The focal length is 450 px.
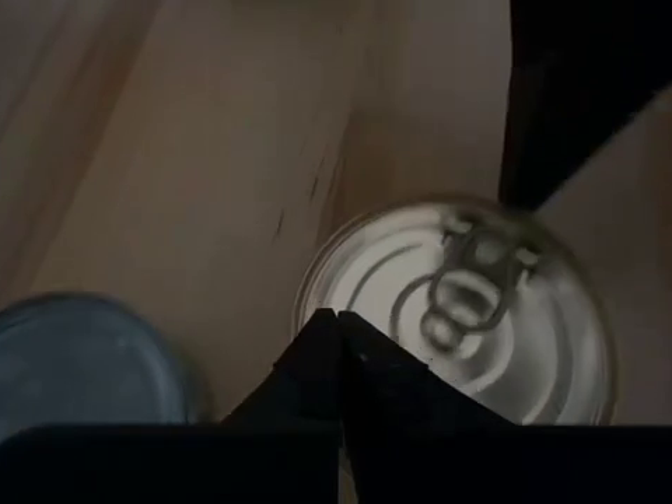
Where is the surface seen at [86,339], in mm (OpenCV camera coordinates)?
(-77, 27, 134)

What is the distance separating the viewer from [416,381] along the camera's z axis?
2.82 inches

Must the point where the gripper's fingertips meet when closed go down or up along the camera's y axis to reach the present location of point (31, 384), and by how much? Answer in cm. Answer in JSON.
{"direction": "down", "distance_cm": 2.0}

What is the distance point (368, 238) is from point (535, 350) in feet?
0.181

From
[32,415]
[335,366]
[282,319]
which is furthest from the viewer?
[282,319]

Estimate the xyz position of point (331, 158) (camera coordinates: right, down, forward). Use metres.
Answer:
(-0.003, -0.040, 0.194)

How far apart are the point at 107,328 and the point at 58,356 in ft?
0.054

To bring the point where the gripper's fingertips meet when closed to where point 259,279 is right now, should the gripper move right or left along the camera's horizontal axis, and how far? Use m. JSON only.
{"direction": "left", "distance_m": 0.031}

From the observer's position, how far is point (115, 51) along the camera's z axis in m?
0.218

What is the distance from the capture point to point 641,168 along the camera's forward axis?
0.193m

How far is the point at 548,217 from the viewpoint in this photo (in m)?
0.184

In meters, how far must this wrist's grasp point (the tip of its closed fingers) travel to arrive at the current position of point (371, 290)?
0.025

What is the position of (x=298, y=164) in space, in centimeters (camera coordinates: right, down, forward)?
(-1.6, -3.7, 19.3)

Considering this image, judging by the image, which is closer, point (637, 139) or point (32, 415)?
point (32, 415)

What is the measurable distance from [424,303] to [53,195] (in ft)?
0.532

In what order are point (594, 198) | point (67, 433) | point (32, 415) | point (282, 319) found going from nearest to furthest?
point (67, 433)
point (32, 415)
point (282, 319)
point (594, 198)

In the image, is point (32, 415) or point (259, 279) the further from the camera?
point (259, 279)

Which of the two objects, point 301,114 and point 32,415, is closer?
point 32,415

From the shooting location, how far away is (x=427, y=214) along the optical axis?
0.140 m

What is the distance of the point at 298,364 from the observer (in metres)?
0.075

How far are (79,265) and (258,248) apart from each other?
0.073 meters

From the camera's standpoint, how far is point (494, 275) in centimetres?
13.4

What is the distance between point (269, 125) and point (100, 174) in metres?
0.078

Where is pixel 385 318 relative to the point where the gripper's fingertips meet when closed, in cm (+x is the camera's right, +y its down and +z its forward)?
(1.2, -0.1, 2.1)

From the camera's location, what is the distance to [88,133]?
0.653ft

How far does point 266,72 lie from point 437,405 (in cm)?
18.9

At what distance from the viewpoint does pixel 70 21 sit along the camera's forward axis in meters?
0.226
